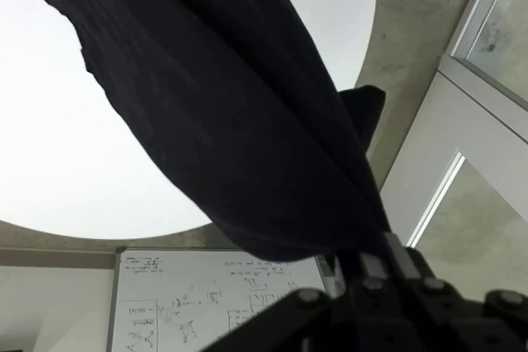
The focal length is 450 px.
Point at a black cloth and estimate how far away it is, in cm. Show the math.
Position in the image: (242, 128)
Opposite edges: (150, 156), (316, 49)
Size in pixels = √((316 − 150)² + (156 − 49)²) = 197 px
Real size ≈ 7.6 cm
Distance = focal length × real size / size in pixels = 450 × 7.6 / 197 = 17.4 cm
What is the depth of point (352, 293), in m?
0.13
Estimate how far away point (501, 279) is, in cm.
243.6
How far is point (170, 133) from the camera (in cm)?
17.0
